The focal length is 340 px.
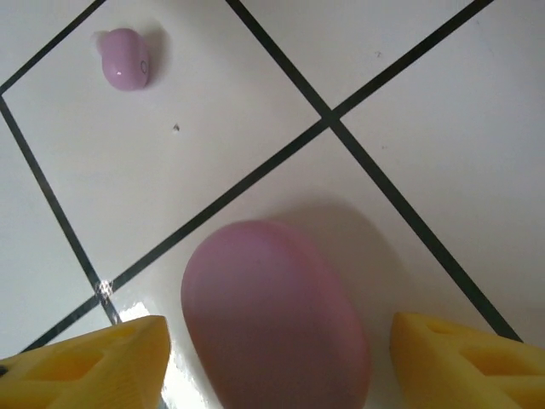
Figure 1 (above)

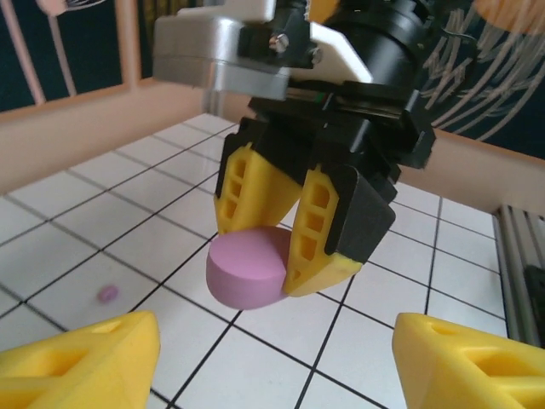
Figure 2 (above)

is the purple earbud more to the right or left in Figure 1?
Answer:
Left.
